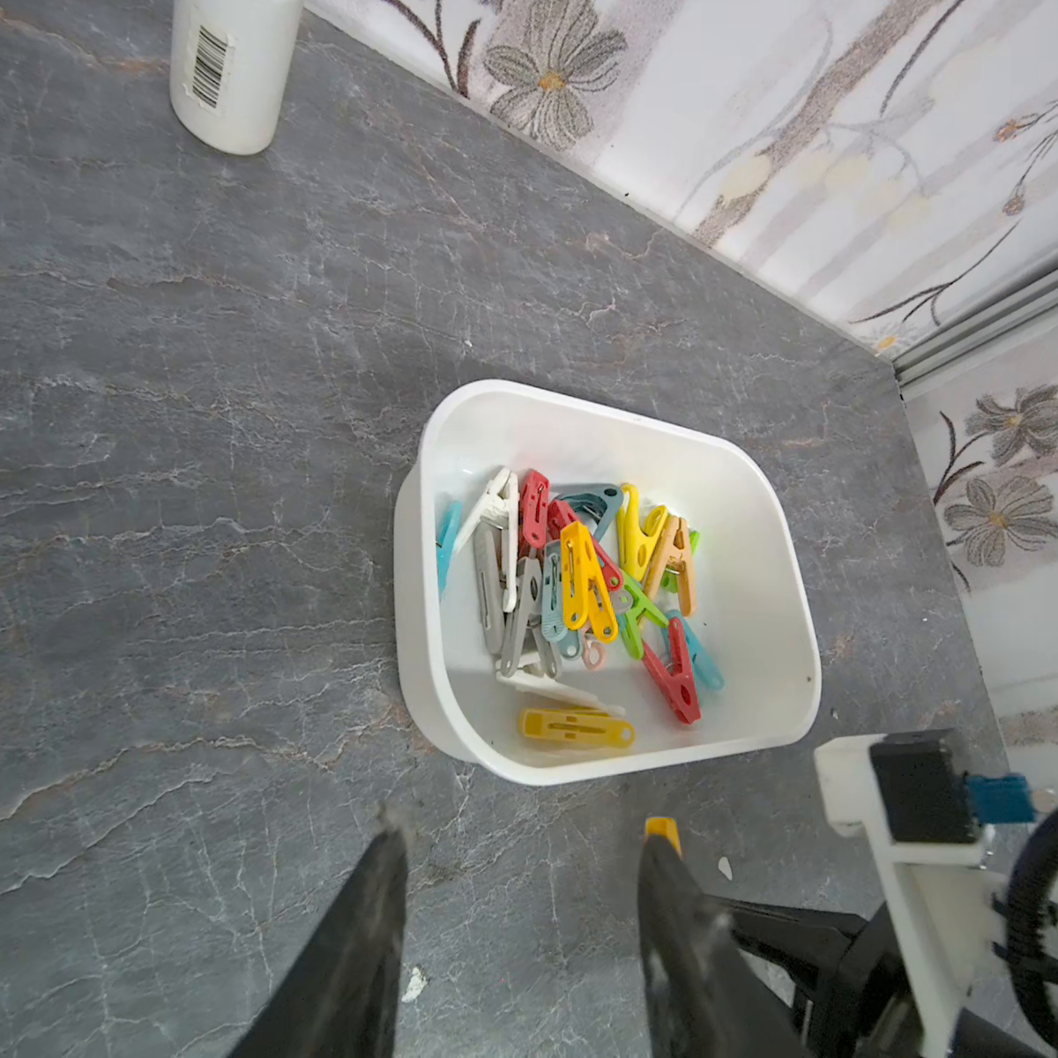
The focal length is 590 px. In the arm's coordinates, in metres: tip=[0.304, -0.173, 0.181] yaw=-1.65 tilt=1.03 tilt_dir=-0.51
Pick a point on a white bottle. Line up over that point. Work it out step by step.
White bottle: at (231, 72)
Where the gripper would land: (265, 830)
Offset right in the image ≈ -0.074 m
Offset up in the image ≈ 0.294 m
Image right, in the arm's axes = (cos(yaw), sin(yaw)) = (cos(-1.65), sin(-1.65)) = (-0.079, -0.997)
Image up, in the arm's axes = (-sin(yaw), cos(yaw)) = (0.997, -0.079)
Move = offset right · image right + offset up · image up = -0.074 · (-0.079, -0.997) + 0.294 · (0.997, -0.079) = (0.299, 0.051) m
Target = tip + move = (0.304, -0.173) + (0.299, 0.051) = (0.603, -0.122) m
Length of the move = √(0.299² + 0.051²) = 0.303 m
Lined up before moving (within 0.02 m)? 0.303 ≥ 0.02, so no
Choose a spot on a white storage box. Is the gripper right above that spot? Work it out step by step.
White storage box: at (577, 413)
Where the gripper would land: (265, 830)
Offset right in the image ≈ 0.104 m
Offset up in the image ≈ 0.176 m
Image right, in the arm's axes = (cos(yaw), sin(yaw)) = (cos(-1.65), sin(-1.65)) = (-0.079, -0.997)
Image up, in the arm's axes = (-sin(yaw), cos(yaw)) = (0.997, -0.079)
Move = offset right · image right + offset up · image up = 0.104 · (-0.079, -0.997) + 0.176 · (0.997, -0.079) = (0.167, -0.118) m
Target = tip + move = (0.304, -0.173) + (0.167, -0.118) = (0.471, -0.291) m
Length of the move = √(0.167² + (-0.118)²) = 0.204 m
Lined up (within 0.02 m)? 0.204 ≥ 0.02, so no
